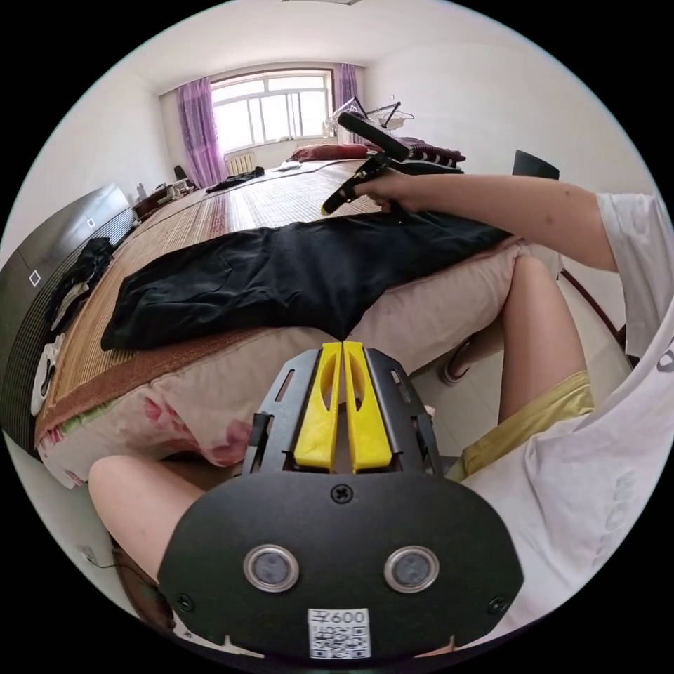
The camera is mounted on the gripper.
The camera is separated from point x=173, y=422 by 268 mm.
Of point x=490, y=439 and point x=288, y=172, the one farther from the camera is point x=288, y=172.
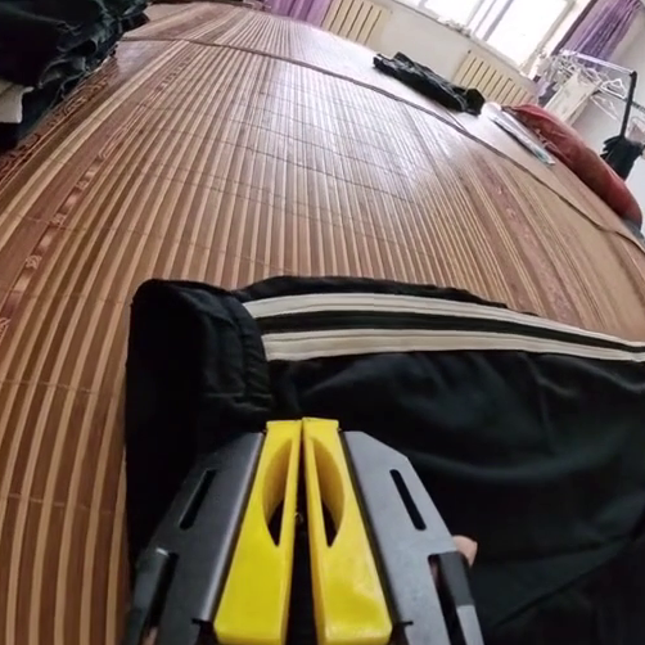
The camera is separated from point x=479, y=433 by 321 mm.
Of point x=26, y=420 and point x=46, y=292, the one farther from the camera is point x=46, y=292.
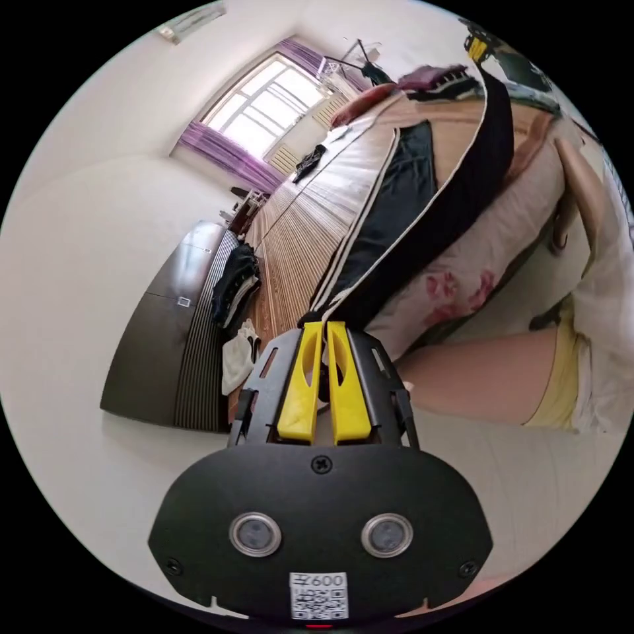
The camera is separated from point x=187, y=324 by 1304 mm.
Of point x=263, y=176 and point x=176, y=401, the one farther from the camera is point x=263, y=176.
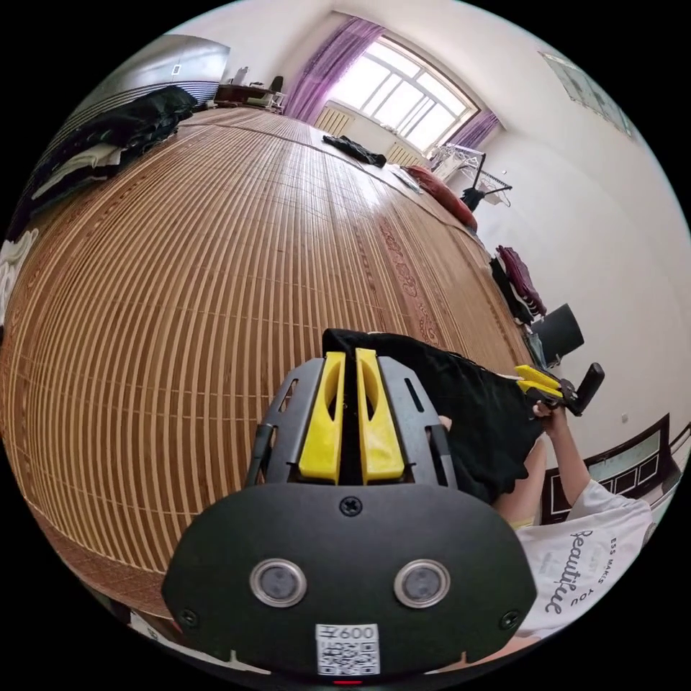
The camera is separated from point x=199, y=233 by 255 mm.
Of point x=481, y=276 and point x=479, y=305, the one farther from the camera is point x=481, y=276.
